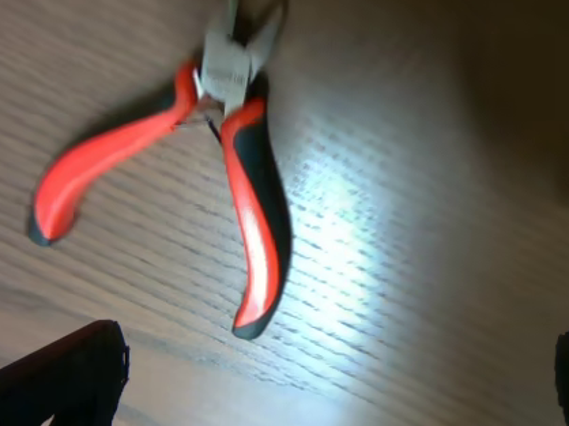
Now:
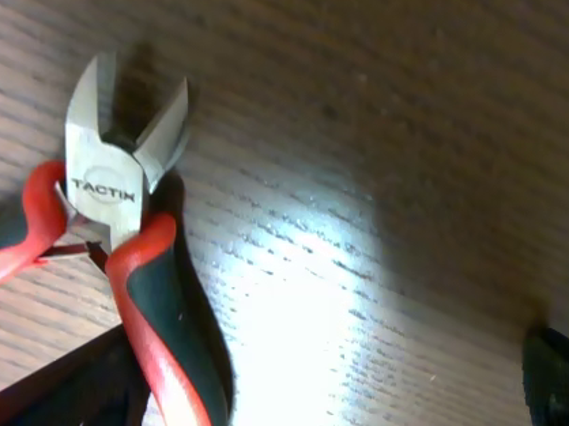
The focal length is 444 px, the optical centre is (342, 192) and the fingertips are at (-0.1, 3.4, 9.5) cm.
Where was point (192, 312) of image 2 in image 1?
[267, 173]
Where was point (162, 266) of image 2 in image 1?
[254, 132]
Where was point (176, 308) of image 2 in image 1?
[259, 165]
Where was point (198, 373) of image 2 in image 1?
[269, 214]
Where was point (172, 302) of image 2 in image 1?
[257, 160]
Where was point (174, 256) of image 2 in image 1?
[261, 129]
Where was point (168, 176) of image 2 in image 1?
[261, 73]
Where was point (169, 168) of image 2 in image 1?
[264, 64]
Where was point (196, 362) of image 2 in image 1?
[270, 209]
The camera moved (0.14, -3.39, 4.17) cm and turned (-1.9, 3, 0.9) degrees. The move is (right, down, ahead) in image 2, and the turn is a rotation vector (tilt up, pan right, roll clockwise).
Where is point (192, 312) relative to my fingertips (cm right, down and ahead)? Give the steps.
In image 1: (267, 173)
Lens distortion: small
Without the rotation = (267, 173) rotated by (1.9, -3, -0.9) degrees = (242, 159)
Parallax in y = 159 - 312 = -153 px
Pixels from centre = 159 - 192 = -33 px
Depth = (focal length * move down - pixels from centre * move ahead) / parallax = (444 * (-3.39) - (-33) * 4.17) / (-153) = (-1505.16 - (-137.61)) / (-153) = -1367.55 / (-153) = 8.9 cm
Right of the camera = (x - centre x) * depth / focal length = (192 - 342) * 8.9 / 444 = -3.0 cm
Down from the camera = (y - centre y) * depth / focal length = (312 - 192) * 8.9 / 444 = 2.4 cm
Offset = (right, down, depth) - fingertips = (-3.0, 2.4, 8.9) - (-0.1, 3.4, 9.5) = (-2.9, -1.0, -0.6) cm
Would the fingertips close on that exact spot? maybe
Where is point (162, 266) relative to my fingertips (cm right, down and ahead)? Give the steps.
In image 1: (254, 132)
Lens distortion: small
Without the rotation = (254, 132) rotated by (1.9, -3, -0.9) degrees = (228, 118)
Parallax in y = 118 - 266 = -148 px
Pixels from centre = 118 - 192 = -74 px
Depth = (focal length * move down - pixels from centre * move ahead) / parallax = (444 * (-3.39) - (-74) * 4.17) / (-148) = (-1505.16 - (-308.58)) / (-148) = -1196.58 / (-148) = 8.1 cm
Right of the camera = (x - centre x) * depth / focal length = (162 - 342) * 8.1 / 444 = -3.3 cm
Down from the camera = (y - centre y) * depth / focal length = (266 - 192) * 8.1 / 444 = 1.3 cm
Offset = (right, down, depth) - fingertips = (-3.3, 1.3, 8.1) - (-0.1, 3.4, 9.5) = (-3.2, -2.1, -1.4) cm
Would the fingertips close on that exact spot? no
